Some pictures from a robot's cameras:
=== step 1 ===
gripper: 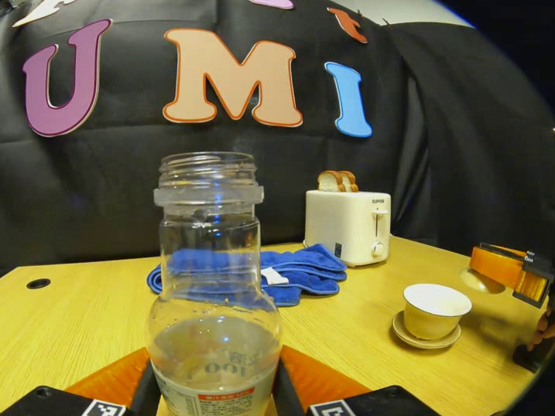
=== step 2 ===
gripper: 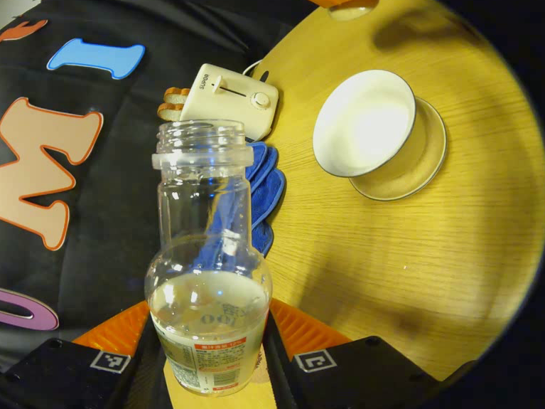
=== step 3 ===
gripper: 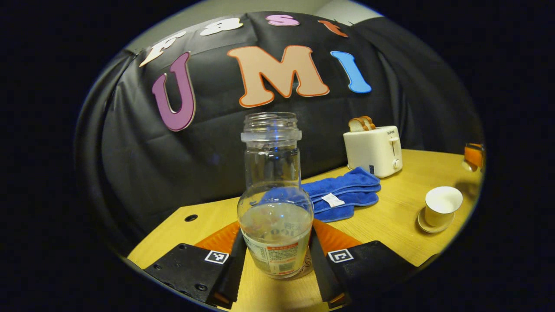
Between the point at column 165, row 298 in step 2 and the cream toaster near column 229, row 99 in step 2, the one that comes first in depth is the point at column 165, row 298 in step 2.
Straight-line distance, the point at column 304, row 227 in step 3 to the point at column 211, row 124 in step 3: 47.3 cm.
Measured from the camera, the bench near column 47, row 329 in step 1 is 17.2 cm away.
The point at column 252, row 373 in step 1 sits 7.7 cm from the camera.
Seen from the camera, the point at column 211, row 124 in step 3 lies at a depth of 43.9 cm.
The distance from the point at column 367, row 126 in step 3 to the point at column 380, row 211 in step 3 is 32.1 cm.
